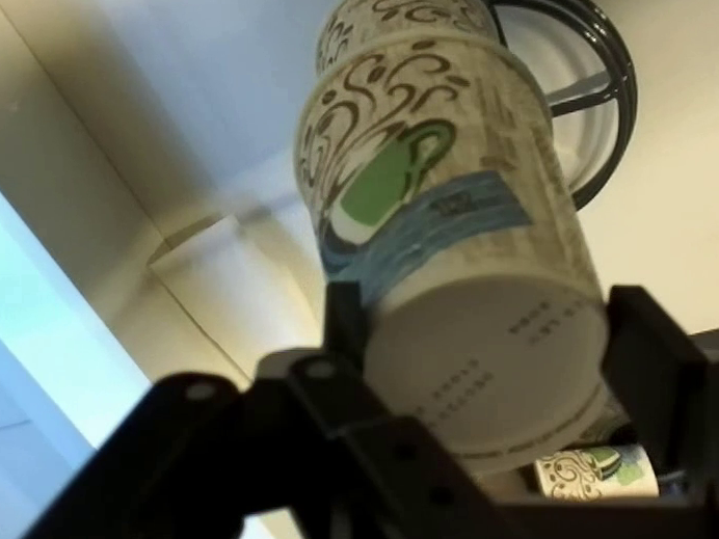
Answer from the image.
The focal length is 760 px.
Q: Pixel (242, 307) further away than pixel (298, 17)? Return JSON.
A: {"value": true}
Q: What's the camera's distance to pixel (223, 96) in m? Return JSON.
A: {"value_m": 0.519}
Q: Range to pixel (564, 340) in m? Return JSON.
A: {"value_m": 0.155}
Q: Pixel (429, 100) is how far from the camera in m? Return JSON.
A: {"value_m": 0.182}
Q: how far away is pixel (573, 130) from the camera in this shot
(in m) Return JSON.
A: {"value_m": 0.466}
Q: Give me the direct distance from pixel (564, 340) to pixel (298, 17). (in m) Return JSON.
A: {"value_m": 0.372}
